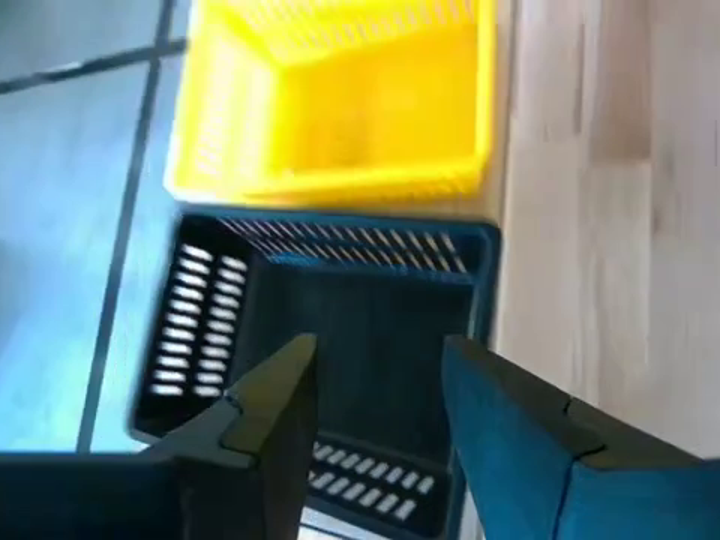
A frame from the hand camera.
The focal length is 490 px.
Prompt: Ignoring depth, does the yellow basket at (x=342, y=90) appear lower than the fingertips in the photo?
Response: no

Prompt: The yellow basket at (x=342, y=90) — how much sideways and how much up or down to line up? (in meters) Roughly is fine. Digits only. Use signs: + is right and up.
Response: -0.01, 0.06

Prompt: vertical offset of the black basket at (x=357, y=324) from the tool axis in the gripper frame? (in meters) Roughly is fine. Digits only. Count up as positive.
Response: -0.05

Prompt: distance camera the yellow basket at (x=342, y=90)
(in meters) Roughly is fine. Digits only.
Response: 0.33

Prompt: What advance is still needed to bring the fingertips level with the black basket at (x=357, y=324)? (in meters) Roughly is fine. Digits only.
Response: 0.12

